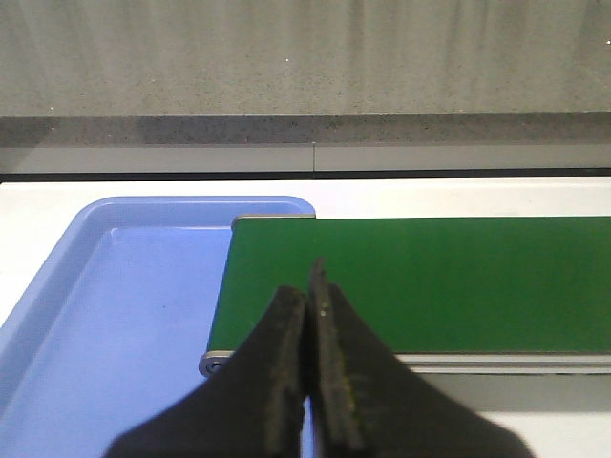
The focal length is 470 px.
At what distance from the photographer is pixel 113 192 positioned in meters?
0.60

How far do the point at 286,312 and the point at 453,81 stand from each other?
61.3cm

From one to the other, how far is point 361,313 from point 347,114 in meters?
0.29

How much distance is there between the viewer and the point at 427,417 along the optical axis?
6.4cm

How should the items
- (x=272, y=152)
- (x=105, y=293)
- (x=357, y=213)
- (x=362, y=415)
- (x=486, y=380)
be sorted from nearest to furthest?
(x=362, y=415), (x=486, y=380), (x=105, y=293), (x=357, y=213), (x=272, y=152)

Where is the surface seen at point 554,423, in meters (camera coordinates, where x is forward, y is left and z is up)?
(0.351, -0.184, -0.160)

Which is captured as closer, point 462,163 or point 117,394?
point 117,394

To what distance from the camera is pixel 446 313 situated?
34.9cm

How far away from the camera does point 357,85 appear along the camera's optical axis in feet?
2.12

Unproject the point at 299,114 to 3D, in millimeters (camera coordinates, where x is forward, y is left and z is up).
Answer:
(569, 9, 113)

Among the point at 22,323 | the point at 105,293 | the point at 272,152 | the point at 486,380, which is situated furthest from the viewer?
the point at 272,152

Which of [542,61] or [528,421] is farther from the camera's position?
[542,61]

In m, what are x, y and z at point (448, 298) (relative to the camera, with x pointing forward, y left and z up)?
(0.361, -0.109, -0.069)

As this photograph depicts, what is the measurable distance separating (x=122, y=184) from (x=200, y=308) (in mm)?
261

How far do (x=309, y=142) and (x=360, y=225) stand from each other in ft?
0.63

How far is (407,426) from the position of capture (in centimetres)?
6.2

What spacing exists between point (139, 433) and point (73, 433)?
35.1 cm

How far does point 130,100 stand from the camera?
23.83 inches

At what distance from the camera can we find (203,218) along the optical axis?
53.9 cm

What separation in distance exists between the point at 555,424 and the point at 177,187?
0.48m

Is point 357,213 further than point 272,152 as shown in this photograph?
No

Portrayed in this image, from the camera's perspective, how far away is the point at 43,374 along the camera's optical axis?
1.276 ft

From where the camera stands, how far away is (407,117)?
57.1 cm
